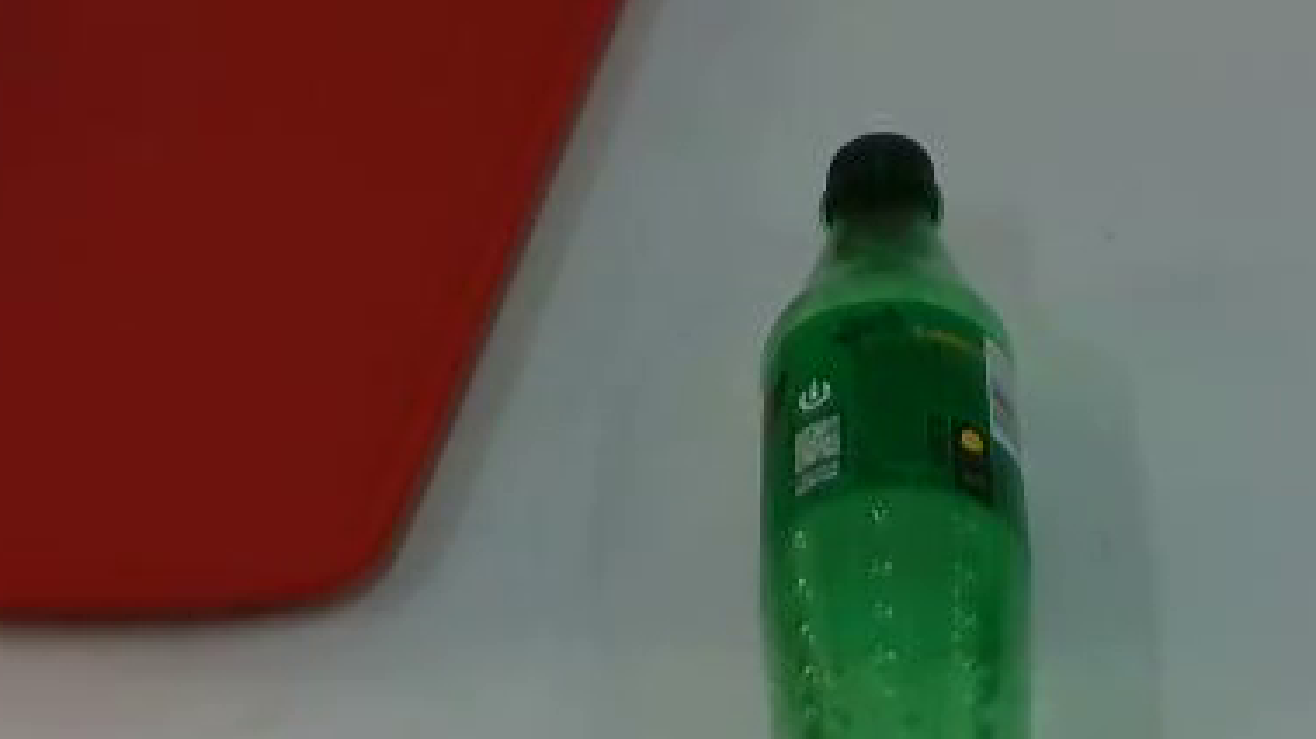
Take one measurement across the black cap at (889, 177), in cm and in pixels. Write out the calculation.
Real size ≈ 2.7 cm
Edge pixels: (827, 179), (931, 176)
Size in pixels = √((931 - 827)² + (179 - 176)²) = 104 px
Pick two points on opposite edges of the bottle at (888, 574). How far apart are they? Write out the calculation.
Real size ≈ 5.6 cm
Edge pixels: (765, 574), (1026, 574)
Size in pixels = 1026 - 765 = 261 px
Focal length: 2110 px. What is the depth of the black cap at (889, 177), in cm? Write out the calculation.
Distance from the camera = focal length × real size / size in pixels = 2110 × 2.7 / 104 = 54.8 cm
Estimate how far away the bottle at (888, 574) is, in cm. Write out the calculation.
Distance from the camera = focal length × real size / size in pixels = 2110 × 5.6 / 261 = 45.3 cm
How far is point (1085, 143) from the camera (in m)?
0.613
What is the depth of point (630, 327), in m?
0.575
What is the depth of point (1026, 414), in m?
0.544
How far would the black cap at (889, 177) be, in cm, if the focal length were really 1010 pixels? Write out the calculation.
Distance from the camera = focal length × real size / size in pixels = 1010 × 2.7 / 104 = 26.2 cm
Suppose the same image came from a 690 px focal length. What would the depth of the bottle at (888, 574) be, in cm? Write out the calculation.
Distance from the camera = focal length × real size / size in pixels = 690 × 5.6 / 261 = 14.8 cm
